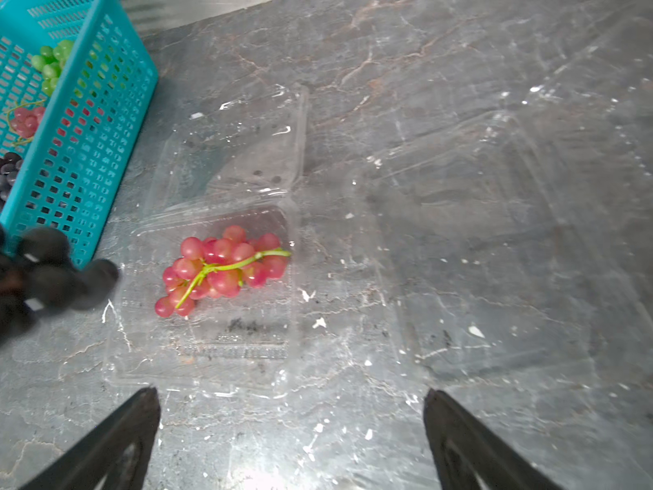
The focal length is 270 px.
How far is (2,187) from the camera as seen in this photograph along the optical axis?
300mm

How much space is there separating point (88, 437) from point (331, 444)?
0.613 ft

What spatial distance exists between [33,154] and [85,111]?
0.249 ft

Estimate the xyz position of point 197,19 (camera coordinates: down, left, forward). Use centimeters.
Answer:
(-29.7, 18.3, 37.0)

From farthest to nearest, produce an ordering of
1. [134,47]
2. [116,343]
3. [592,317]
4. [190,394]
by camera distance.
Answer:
[134,47] > [116,343] > [190,394] > [592,317]

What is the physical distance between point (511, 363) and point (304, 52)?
326mm

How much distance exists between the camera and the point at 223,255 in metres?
0.199

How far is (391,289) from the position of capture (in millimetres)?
223

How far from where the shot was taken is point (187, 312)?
24.7cm

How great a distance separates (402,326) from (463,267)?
0.060 m

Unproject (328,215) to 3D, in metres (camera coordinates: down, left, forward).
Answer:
(-0.025, 0.000, 0.251)

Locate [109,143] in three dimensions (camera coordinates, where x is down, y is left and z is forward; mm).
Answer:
(-114, 260, 302)

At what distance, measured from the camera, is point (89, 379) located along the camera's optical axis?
270 millimetres

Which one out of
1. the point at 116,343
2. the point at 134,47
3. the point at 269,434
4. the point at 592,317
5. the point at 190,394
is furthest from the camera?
the point at 134,47

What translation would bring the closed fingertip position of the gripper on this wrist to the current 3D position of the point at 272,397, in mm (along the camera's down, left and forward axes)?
(67, 36, 130)

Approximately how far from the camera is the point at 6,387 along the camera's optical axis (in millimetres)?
298

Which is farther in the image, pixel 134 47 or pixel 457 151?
pixel 134 47

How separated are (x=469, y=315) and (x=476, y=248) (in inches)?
1.82

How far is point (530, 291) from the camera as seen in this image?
0.204 m

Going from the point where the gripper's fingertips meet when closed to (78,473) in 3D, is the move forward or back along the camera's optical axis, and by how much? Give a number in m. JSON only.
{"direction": "back", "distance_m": 0.044}

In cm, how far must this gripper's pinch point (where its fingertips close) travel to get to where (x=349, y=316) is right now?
13.4

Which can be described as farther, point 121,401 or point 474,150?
point 121,401

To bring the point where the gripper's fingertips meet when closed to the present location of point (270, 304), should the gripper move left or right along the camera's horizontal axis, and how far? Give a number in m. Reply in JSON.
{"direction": "left", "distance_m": 0.041}

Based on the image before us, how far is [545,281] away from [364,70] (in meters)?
0.227

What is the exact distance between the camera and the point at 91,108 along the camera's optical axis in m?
0.272

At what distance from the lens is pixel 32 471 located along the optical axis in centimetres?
26.0

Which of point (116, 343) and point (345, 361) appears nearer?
point (345, 361)
